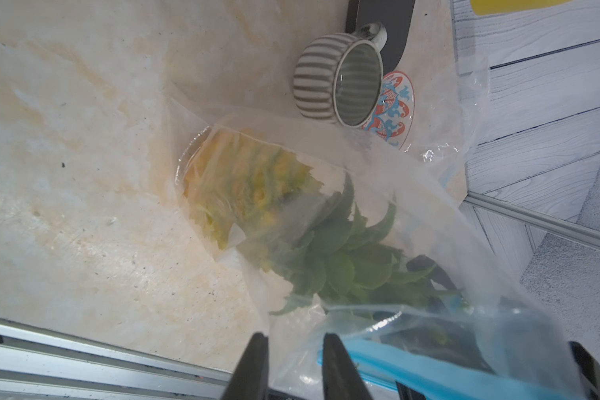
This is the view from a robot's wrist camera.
Give the vertical distance between the gripper's pointing direction and the striped mug at <328, 79> in the hand-mounted camera view. In cm, please. A rough figure will do.
=> 6 centimetres up.
